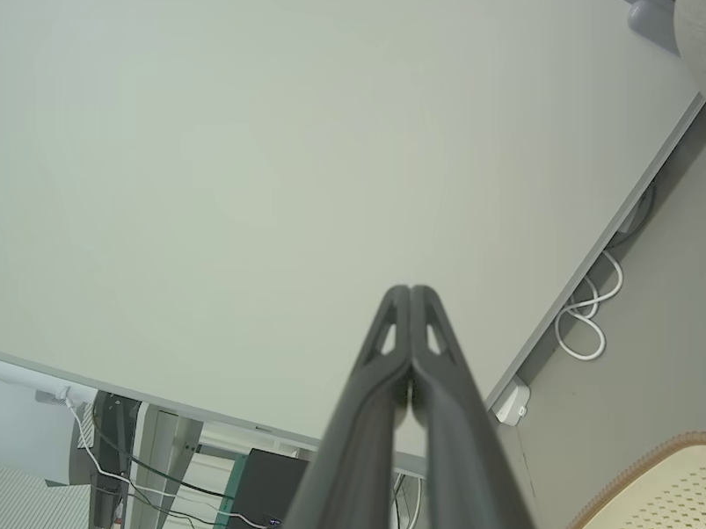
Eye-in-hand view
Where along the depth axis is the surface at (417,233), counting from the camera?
71.1 centimetres
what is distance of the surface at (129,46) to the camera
61.4 centimetres
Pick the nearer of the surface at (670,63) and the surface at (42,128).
the surface at (670,63)
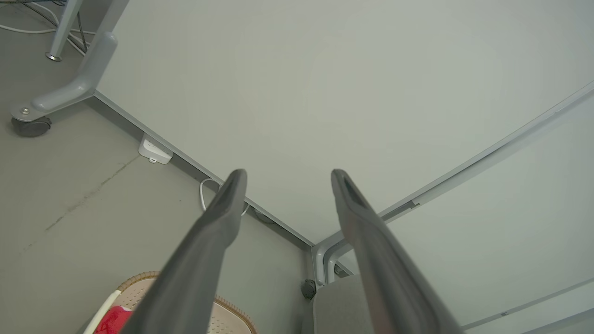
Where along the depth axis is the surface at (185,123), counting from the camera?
65.7 centimetres
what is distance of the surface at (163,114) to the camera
64.3 centimetres
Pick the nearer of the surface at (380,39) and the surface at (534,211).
the surface at (380,39)
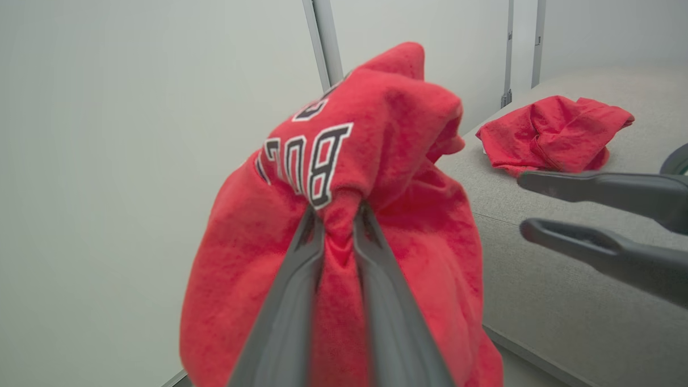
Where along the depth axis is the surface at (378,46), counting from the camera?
76.6 centimetres
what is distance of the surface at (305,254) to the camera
7.4 centimetres
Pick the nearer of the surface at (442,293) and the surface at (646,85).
the surface at (442,293)
